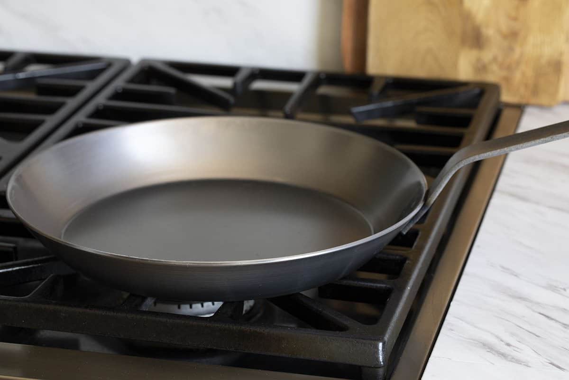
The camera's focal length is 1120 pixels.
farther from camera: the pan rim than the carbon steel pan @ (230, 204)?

nope

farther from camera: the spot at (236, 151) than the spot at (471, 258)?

yep

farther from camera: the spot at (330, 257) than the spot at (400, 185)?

nope

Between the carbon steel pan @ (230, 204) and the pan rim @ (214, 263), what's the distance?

20.0 centimeters

